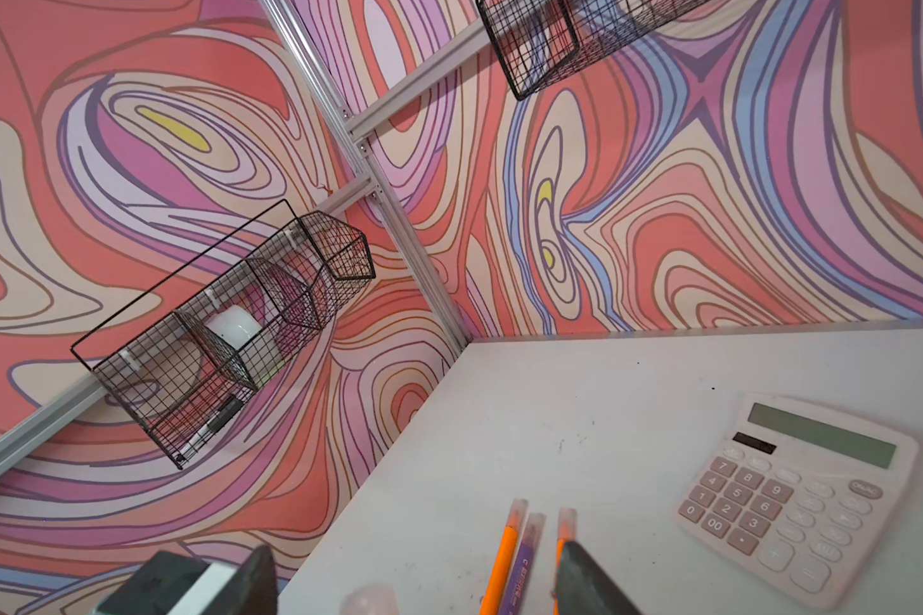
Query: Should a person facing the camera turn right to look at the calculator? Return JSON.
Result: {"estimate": "no"}
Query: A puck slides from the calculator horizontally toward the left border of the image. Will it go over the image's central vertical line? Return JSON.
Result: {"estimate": "yes"}
